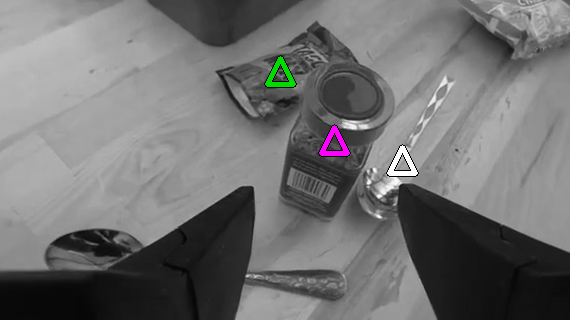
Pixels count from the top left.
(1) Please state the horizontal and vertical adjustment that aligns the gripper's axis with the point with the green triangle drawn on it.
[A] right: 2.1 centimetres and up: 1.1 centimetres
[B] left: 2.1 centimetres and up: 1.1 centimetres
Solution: B
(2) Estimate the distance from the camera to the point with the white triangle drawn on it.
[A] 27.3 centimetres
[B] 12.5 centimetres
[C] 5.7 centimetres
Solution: A
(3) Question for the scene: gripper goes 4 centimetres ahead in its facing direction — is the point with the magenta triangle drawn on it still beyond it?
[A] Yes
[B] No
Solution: A
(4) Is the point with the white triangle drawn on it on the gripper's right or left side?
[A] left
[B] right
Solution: B
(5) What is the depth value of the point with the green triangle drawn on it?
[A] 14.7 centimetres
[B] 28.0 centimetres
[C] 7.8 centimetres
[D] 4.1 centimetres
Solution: B
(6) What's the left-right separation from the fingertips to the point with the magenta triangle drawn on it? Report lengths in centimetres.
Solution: Right: 0.9 centimetres
